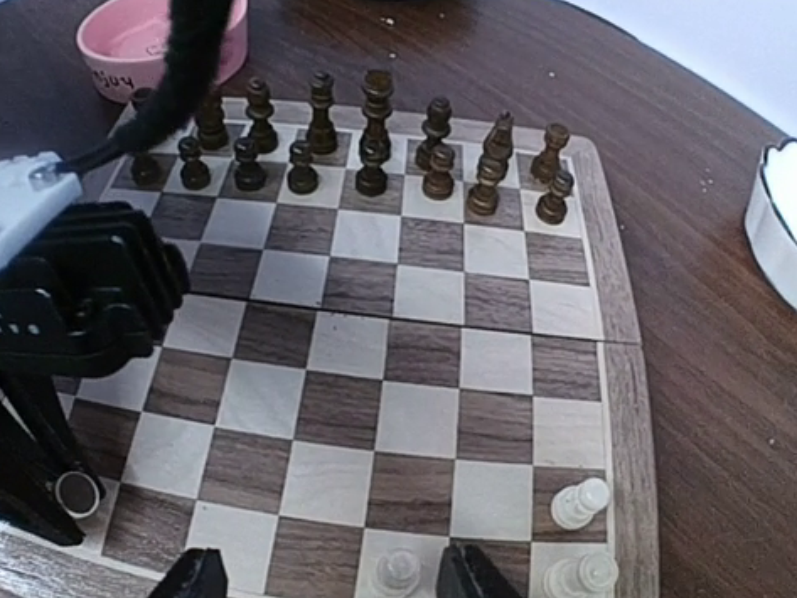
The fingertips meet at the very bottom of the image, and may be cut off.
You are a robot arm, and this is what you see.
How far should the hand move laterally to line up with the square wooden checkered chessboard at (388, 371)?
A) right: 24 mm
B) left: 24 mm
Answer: A
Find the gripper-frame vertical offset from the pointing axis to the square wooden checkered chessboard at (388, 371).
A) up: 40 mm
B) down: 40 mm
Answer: B
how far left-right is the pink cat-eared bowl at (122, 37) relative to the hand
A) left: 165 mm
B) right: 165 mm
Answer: A
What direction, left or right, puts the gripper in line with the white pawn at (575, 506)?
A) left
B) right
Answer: B
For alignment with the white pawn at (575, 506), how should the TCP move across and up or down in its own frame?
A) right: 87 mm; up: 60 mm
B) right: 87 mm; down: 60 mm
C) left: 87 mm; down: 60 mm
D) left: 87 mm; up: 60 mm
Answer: B
